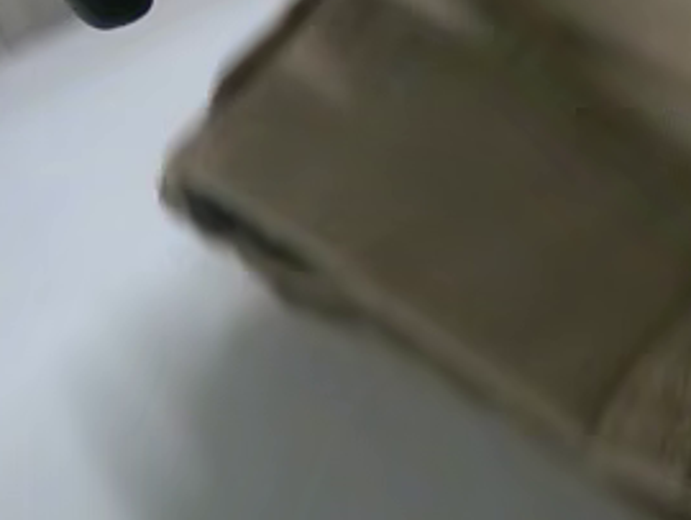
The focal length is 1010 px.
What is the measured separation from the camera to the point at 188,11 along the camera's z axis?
584 millimetres

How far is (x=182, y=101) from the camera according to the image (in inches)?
20.00

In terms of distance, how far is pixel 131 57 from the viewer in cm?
55.8

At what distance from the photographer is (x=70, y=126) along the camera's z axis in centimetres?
52.0

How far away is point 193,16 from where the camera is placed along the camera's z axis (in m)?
0.576

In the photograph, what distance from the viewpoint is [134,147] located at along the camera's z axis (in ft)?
1.604
